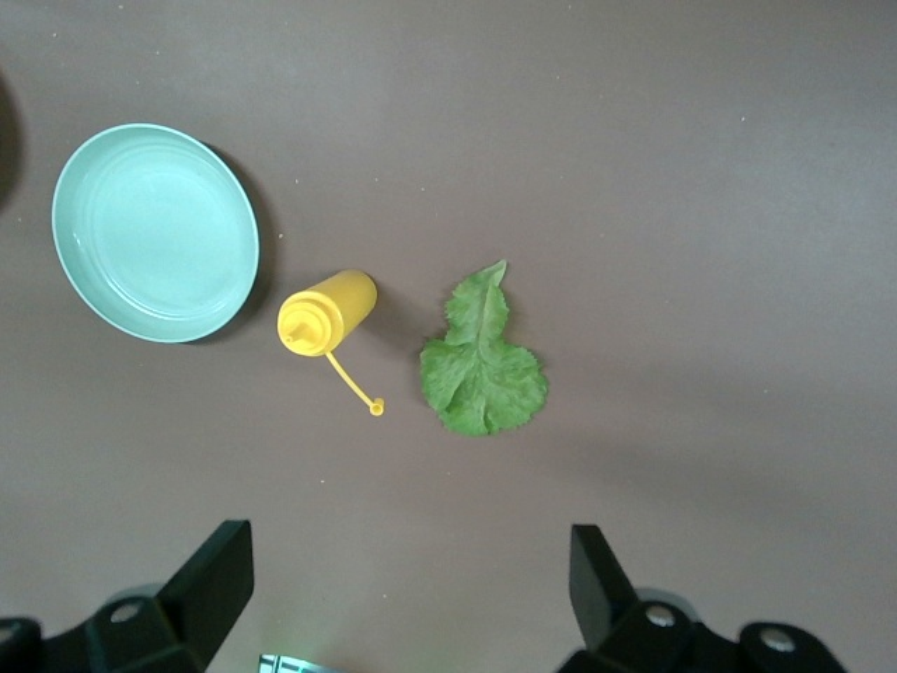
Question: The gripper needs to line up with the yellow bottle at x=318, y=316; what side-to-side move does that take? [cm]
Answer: 7.8 cm to the left

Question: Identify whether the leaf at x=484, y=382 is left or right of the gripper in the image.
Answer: right

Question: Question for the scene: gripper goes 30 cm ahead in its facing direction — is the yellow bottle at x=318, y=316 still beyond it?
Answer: no

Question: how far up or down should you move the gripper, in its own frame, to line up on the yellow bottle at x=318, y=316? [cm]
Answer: 5.1 cm up

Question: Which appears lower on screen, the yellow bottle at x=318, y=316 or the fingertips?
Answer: the fingertips

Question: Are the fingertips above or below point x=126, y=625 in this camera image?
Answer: above

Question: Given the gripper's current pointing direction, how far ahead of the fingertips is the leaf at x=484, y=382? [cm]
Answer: approx. 35.4 cm

